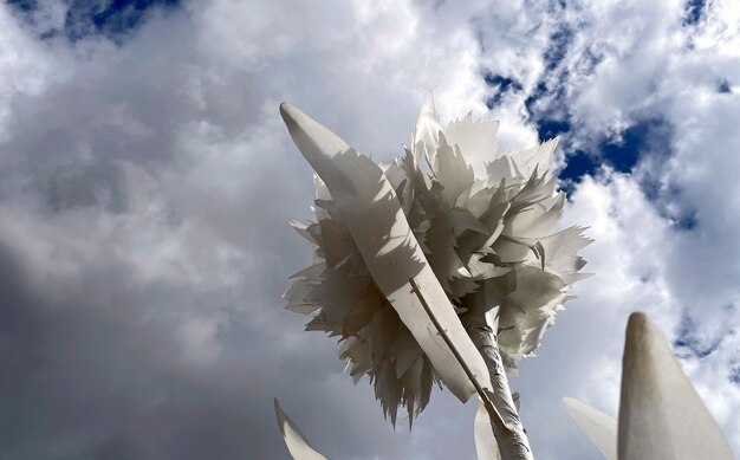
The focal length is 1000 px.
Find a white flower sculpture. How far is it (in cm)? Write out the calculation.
Position in the image: (459, 250)
Edge pixels: (331, 335), (553, 174)
Apparent size = √((553 - 331)² + (335 - 174)²) = 274 px
True size ≈ 97.4 cm
Depth = focal length × true size / apparent size = 1000 × 97.4 / 274 = 355.5 cm
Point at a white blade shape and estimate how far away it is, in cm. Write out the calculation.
Position in the image: (389, 250)
Edge pixels: (285, 103), (474, 392)
Apparent size = √((474 - 285)² + (392 - 103)²) = 345 px
True size ≈ 107.3 cm
Depth = focal length × true size / apparent size = 1000 × 107.3 / 345 = 311.0 cm
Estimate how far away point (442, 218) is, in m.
3.434
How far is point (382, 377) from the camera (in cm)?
359.7
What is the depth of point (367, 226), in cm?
309.3
